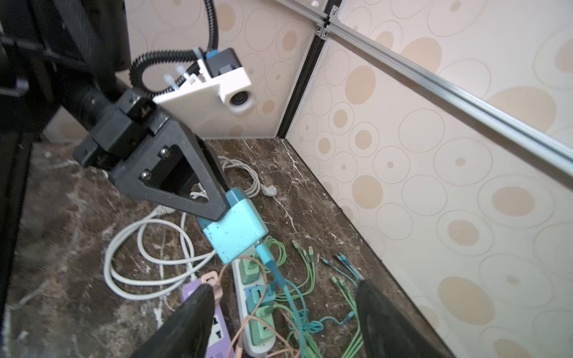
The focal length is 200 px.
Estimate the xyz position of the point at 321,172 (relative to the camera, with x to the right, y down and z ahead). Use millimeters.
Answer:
(139, -17, 785)

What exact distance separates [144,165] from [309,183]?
1.996ft

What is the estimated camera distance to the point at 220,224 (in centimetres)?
15.8

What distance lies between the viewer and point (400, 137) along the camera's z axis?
1.836 feet

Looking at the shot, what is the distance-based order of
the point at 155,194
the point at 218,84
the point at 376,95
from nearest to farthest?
the point at 155,194, the point at 218,84, the point at 376,95

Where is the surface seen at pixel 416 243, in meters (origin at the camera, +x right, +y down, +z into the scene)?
(0.362, 0.174, 0.560)

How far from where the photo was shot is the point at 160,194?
0.500 feet

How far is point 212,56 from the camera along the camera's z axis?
0.187m

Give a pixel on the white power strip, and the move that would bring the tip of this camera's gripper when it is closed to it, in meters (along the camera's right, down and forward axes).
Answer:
(236, 280), offset (-0.094, 0.136, 0.293)

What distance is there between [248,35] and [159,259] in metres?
0.587

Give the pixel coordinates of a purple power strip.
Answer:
[216,328]

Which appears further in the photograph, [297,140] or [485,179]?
[297,140]

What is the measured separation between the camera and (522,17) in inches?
14.70

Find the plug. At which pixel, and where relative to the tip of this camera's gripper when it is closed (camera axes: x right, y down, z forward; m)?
[235,230], offset (-0.039, -0.012, 0.063)

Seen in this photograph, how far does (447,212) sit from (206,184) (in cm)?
58.0

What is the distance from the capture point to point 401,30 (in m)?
0.524

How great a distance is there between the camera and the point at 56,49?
5.76 inches

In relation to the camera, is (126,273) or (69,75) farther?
(126,273)

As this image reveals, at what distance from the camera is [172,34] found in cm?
49.3

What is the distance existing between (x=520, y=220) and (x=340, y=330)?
1.385ft
